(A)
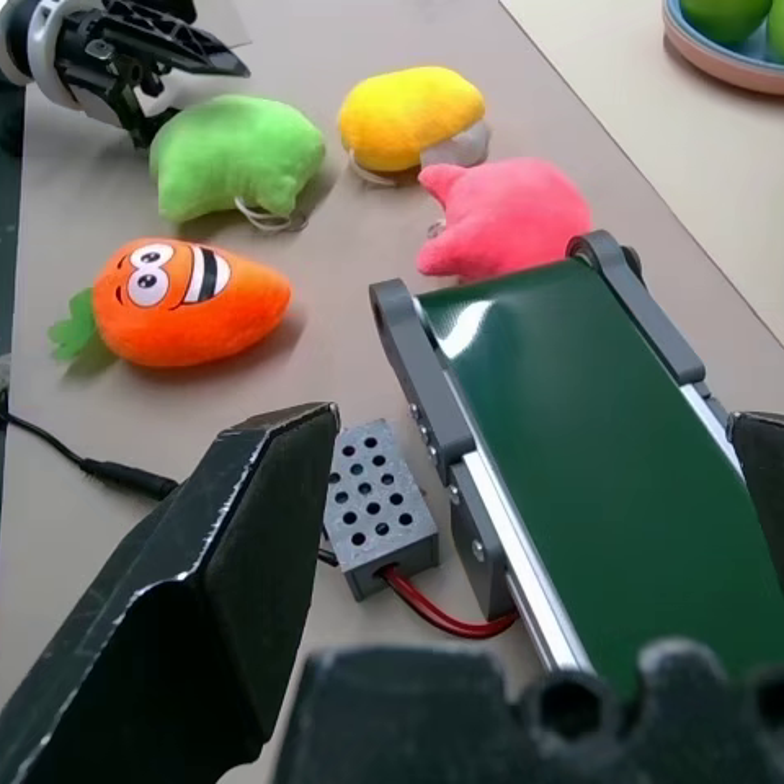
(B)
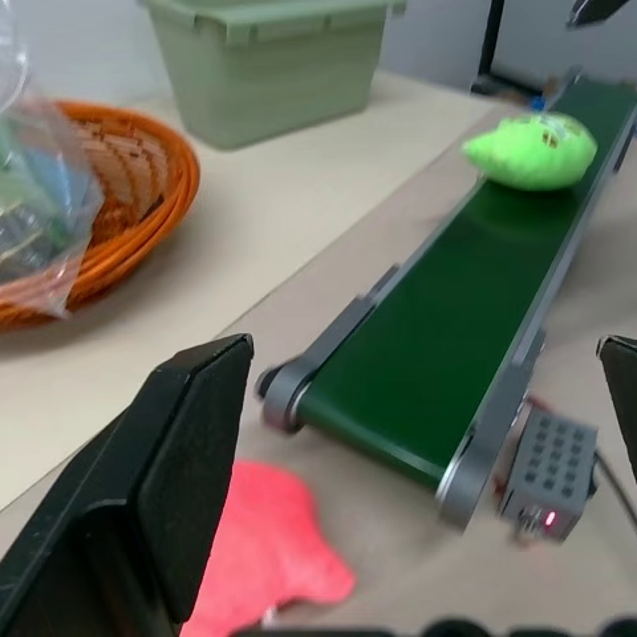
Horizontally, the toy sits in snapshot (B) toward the right.
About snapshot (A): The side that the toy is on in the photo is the left.
